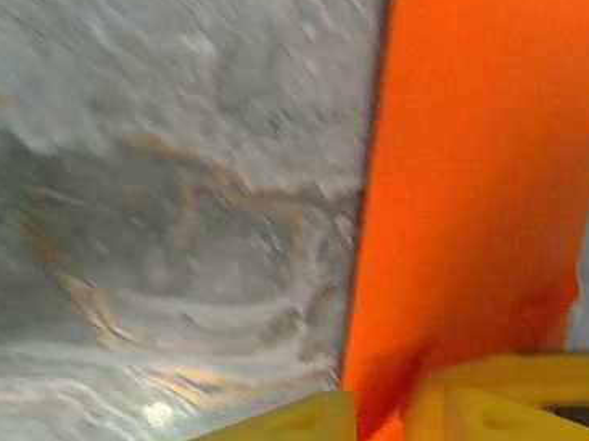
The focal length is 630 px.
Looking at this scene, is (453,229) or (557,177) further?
(557,177)

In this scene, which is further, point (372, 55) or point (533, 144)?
point (533, 144)

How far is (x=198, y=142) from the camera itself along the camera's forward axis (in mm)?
111

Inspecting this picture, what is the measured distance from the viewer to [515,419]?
77 millimetres

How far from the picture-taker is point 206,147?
112 mm

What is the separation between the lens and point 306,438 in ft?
0.25

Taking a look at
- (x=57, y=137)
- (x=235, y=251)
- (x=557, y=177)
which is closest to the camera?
(x=57, y=137)

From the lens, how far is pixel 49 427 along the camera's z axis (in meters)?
0.11

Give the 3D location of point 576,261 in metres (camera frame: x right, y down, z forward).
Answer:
(0.094, 0.014, 0.201)

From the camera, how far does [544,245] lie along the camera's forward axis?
0.18 m

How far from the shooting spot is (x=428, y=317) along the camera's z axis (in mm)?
161

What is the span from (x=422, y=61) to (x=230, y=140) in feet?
0.15

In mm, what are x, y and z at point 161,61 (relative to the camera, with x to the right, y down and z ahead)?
(-21, -25, 103)

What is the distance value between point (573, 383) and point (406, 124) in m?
0.08

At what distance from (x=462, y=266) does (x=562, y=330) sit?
70 mm

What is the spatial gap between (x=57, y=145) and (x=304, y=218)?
0.05 metres

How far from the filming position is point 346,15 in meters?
0.12

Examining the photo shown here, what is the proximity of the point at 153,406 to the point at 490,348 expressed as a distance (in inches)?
4.06

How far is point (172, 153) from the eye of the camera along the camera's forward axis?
109 millimetres

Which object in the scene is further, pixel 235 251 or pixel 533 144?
pixel 533 144

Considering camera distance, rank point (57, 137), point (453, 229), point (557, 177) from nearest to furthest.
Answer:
1. point (57, 137)
2. point (453, 229)
3. point (557, 177)

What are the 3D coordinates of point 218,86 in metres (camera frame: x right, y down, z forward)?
(-0.013, -0.023, 0.109)

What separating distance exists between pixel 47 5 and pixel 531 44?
112mm
